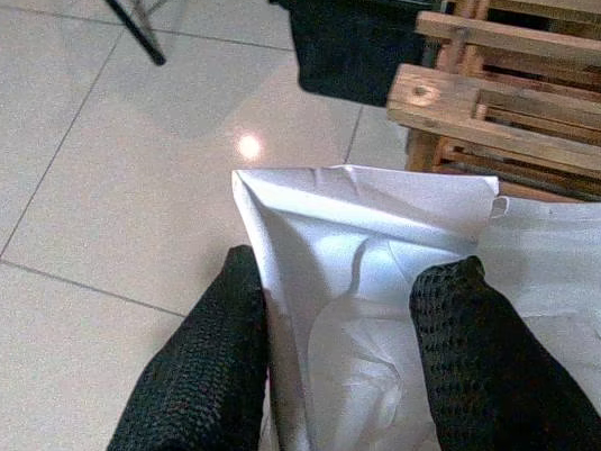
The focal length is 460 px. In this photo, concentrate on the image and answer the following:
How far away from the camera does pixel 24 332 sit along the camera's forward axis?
2.621 feet

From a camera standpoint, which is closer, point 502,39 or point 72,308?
point 502,39

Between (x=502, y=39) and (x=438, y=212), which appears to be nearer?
(x=438, y=212)

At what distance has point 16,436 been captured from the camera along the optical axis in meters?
0.727

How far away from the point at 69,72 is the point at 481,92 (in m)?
0.962

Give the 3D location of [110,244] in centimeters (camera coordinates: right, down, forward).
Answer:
(-34.5, 3.5, 83.7)

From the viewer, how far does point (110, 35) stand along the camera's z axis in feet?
3.330

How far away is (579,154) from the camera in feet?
0.849

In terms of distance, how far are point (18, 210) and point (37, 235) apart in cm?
7.3

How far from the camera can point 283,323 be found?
0.076 m

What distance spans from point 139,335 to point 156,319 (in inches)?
1.44

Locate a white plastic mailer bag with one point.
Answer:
(451, 259)

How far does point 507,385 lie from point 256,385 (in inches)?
1.41

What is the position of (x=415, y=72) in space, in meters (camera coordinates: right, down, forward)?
(0.078, -0.103, 0.306)

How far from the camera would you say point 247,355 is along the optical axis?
0.066 meters

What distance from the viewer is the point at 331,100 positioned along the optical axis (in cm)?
88.4

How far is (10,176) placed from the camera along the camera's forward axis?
92.4cm

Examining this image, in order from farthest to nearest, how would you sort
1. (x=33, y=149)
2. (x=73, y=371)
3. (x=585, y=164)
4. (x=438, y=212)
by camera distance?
1. (x=33, y=149)
2. (x=73, y=371)
3. (x=585, y=164)
4. (x=438, y=212)
